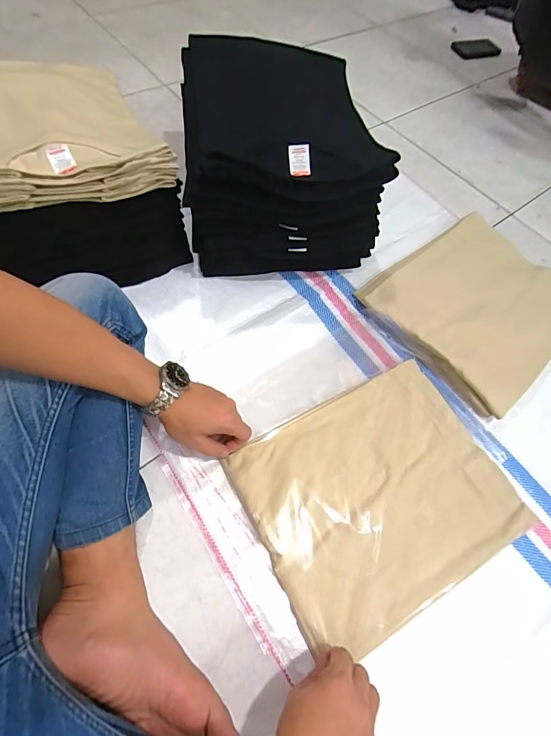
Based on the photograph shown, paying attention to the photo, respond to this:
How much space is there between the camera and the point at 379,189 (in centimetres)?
52.1

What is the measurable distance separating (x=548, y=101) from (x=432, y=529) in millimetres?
1092

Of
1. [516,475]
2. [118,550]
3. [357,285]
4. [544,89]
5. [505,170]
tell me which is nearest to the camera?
[118,550]

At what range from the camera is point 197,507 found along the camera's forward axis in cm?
48.4

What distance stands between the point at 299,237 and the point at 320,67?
0.972 ft

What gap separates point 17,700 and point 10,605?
68 mm

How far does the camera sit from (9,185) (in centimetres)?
44.4

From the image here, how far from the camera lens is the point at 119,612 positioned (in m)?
0.38

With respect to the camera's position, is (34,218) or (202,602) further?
(34,218)

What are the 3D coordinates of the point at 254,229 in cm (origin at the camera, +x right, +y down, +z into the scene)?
(-3.1, -20.9, 55.8)

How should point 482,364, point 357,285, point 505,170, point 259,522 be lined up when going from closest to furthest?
1. point 259,522
2. point 482,364
3. point 357,285
4. point 505,170

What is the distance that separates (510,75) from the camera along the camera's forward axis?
98.8cm

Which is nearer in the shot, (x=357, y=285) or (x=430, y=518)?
(x=430, y=518)

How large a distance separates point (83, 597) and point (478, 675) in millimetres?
447

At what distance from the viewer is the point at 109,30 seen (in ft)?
3.17

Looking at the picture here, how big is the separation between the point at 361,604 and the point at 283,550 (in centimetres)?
10.9

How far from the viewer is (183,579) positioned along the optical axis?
44.4 centimetres

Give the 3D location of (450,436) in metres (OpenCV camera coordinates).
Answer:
(0.256, 0.100, 0.539)

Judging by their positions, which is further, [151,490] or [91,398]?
[151,490]

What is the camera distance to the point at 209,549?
1.518 ft

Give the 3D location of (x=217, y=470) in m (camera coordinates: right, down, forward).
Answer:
(-0.080, 0.141, 0.507)

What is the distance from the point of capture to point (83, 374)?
14.71 inches

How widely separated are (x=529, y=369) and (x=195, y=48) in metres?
0.75
